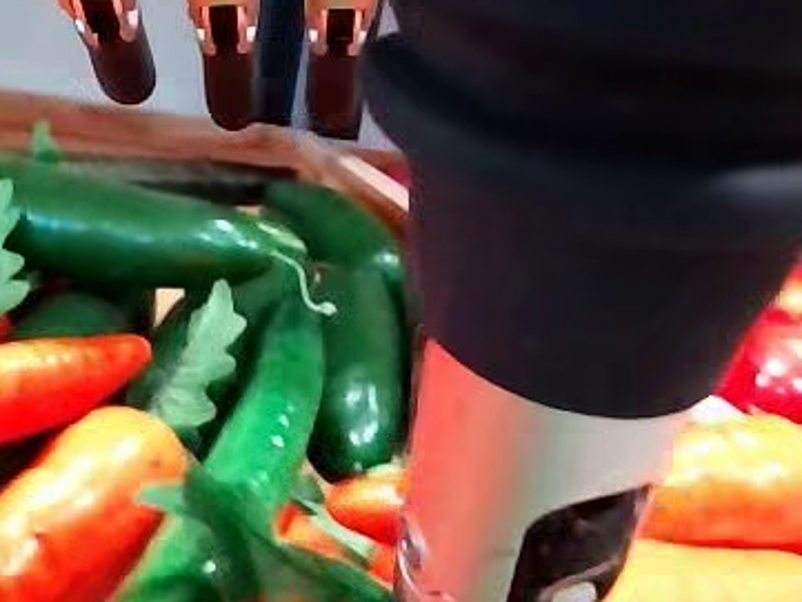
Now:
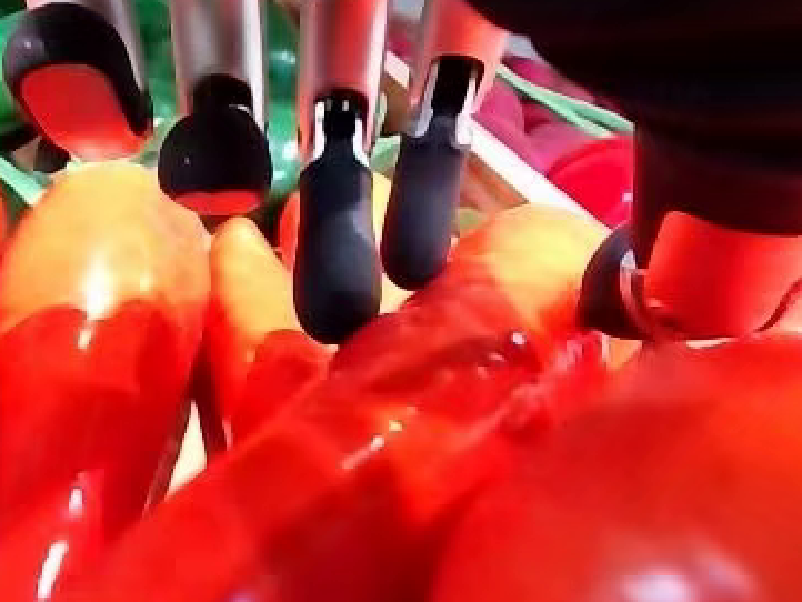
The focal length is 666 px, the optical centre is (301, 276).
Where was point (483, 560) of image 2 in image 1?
out of view
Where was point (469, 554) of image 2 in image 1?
out of view
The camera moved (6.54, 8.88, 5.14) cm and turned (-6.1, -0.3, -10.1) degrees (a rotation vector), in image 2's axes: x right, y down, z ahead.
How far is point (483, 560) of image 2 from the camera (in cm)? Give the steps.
In image 1: out of view, so can't triangulate
Estimated depth ~ 7.4 cm
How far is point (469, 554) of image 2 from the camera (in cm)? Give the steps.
In image 1: out of view, so can't triangulate
Estimated depth ~ 7.6 cm
